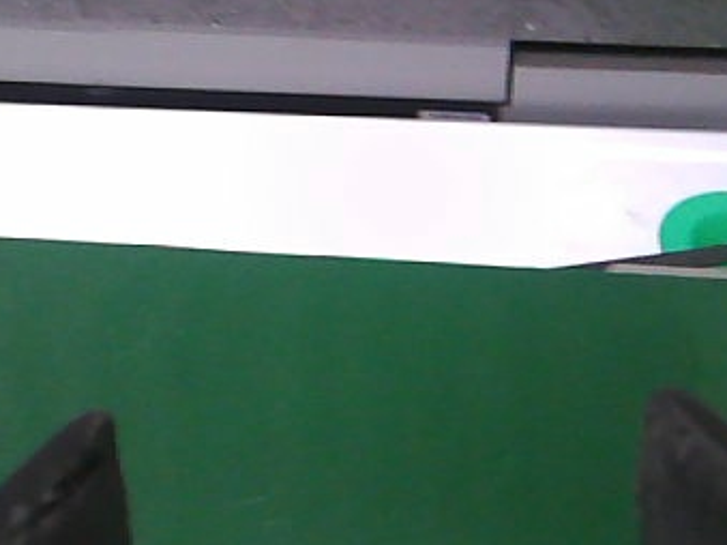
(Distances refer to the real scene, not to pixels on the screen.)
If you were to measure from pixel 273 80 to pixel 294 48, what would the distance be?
0.98 inches

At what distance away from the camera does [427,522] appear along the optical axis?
0.318m

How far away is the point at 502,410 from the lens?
34.6cm

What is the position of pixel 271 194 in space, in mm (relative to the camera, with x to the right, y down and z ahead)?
(-46, -39, 527)

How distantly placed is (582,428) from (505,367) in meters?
0.033

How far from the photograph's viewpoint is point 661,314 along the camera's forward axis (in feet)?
1.228

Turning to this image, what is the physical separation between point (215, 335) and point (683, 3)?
285mm

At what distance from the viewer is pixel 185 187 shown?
531mm

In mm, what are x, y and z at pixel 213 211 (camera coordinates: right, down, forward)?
(-74, -30, 518)

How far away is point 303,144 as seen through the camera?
1.823 ft

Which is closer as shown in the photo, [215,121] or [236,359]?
[236,359]

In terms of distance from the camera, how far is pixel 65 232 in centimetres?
50.8

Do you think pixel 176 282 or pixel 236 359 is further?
pixel 176 282

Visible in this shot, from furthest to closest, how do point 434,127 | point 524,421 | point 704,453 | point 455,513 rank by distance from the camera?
point 434,127 > point 524,421 > point 455,513 > point 704,453

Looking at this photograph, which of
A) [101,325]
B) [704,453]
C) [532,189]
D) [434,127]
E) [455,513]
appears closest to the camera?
[704,453]

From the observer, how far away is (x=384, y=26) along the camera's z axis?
0.523m

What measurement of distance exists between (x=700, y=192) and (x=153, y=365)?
0.298 meters

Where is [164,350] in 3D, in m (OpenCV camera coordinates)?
(-0.068, 0.027, 0.366)

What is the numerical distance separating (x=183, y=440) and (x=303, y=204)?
203 mm

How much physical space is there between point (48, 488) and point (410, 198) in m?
0.437

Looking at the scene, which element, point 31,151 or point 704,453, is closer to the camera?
point 704,453

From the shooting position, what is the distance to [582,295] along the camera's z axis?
380mm

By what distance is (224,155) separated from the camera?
0.548 metres
